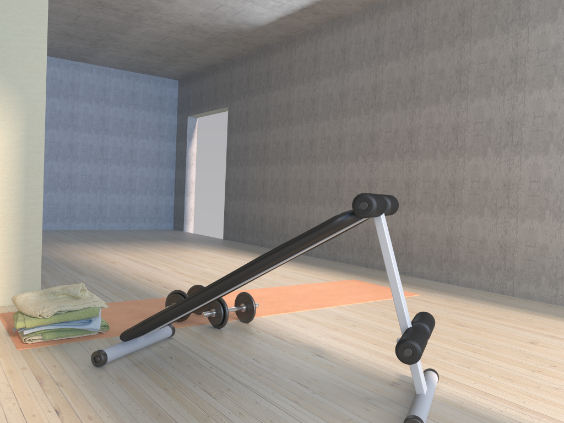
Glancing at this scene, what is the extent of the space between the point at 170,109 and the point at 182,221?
2.08m

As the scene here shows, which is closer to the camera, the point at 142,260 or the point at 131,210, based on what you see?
the point at 142,260

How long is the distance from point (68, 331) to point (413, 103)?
12.0 feet

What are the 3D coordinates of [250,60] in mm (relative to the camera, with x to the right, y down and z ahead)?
(-458, -2181, 7071)

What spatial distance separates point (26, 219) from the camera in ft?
9.69

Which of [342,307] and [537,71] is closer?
[342,307]

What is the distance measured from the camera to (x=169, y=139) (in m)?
9.01

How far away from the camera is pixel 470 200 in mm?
4206

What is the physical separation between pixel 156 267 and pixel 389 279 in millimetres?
3242

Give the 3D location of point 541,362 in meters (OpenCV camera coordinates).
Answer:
(1.21, 0.71, 2.28)

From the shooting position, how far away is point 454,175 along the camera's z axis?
4331mm

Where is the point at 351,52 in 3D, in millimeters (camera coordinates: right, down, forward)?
(770, -1762, 5398)

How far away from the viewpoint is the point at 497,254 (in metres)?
4.00

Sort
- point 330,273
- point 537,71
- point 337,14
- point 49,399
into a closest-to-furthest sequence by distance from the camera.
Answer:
point 49,399, point 537,71, point 330,273, point 337,14

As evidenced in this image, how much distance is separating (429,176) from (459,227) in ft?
1.83

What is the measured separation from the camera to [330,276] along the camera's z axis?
4512 mm

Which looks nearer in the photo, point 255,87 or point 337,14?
point 337,14

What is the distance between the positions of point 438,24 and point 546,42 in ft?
3.47

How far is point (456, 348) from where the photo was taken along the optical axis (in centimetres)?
244

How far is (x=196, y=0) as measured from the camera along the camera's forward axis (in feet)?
17.1

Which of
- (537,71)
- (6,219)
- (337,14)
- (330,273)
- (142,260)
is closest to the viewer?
(6,219)

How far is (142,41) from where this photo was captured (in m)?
6.73

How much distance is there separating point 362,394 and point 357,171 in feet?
12.1
